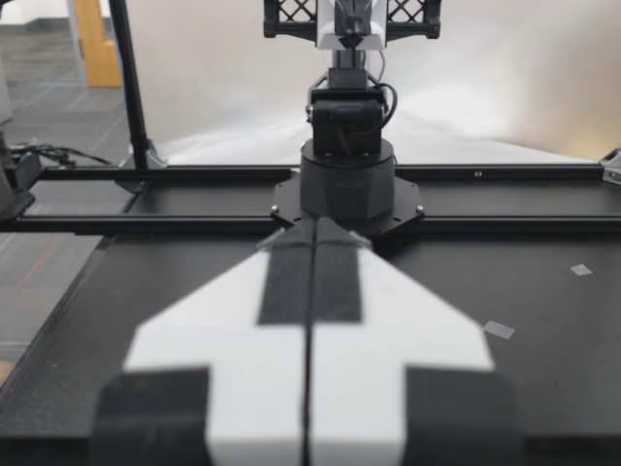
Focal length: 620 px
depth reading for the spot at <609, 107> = 1.014 m
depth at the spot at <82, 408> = 0.551 m
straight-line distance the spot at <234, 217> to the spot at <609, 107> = 0.648 m
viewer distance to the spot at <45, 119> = 3.955 m
